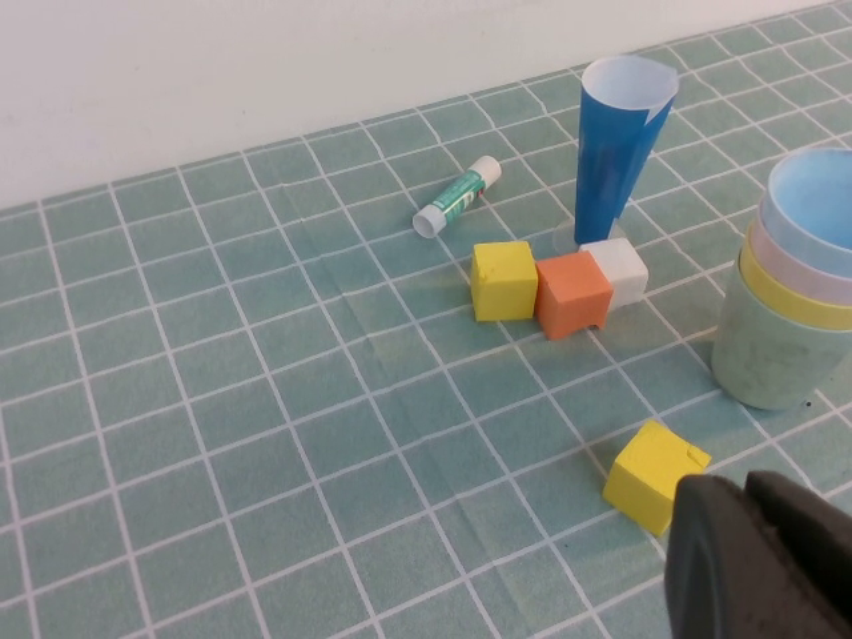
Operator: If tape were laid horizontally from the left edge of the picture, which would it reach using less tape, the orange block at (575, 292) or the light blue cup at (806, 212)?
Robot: the orange block
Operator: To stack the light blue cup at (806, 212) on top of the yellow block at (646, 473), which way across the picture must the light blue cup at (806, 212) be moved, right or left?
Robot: left
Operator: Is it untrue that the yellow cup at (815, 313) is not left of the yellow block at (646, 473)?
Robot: no
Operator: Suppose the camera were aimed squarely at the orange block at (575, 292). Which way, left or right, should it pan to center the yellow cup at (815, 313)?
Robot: right
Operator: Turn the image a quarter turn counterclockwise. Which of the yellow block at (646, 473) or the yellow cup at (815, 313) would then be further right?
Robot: the yellow block
